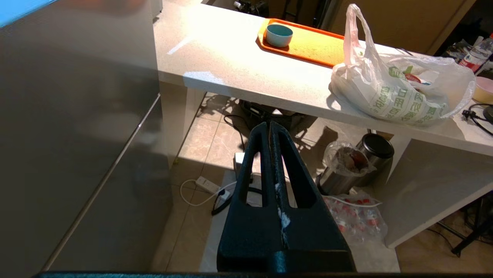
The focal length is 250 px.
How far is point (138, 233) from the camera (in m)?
0.89
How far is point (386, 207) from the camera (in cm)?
148.5
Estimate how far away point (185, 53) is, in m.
0.93
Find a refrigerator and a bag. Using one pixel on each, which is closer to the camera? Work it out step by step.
Refrigerator: at (86, 203), depth ≈ 54.5 cm
Bag: at (411, 90), depth ≈ 70.1 cm
Compare the depths: 54.5 < 70.1
Closer: refrigerator
